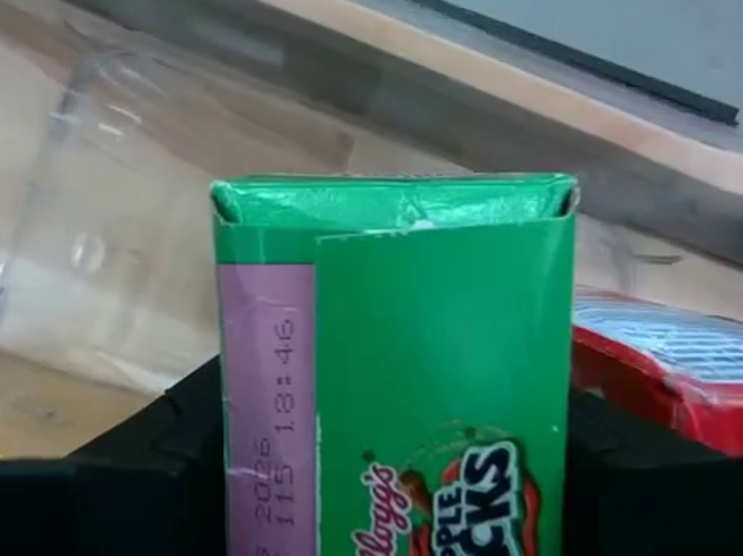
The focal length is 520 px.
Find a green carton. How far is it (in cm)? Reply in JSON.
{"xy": [393, 366], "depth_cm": 5.9}
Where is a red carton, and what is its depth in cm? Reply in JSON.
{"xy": [702, 374], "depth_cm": 7.9}
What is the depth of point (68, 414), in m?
0.197
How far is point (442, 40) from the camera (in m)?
0.177
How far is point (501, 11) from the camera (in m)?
0.190
